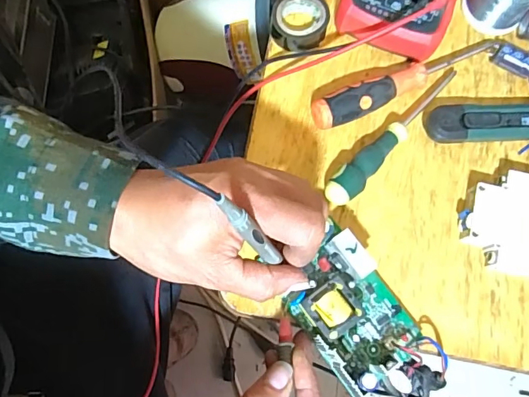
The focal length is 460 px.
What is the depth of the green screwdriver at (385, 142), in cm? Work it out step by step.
Opposite edges: (457, 72), (328, 201)
Actual size parallel to the image plane ≈ 14.6 cm
Apparent size = sqrt((457 - 328)^2 + (201 - 72)^2) = 182 px
Distance from the camera = focal length * actual size / apparent size = 460 * 14.6 / 182 = 36.9 cm
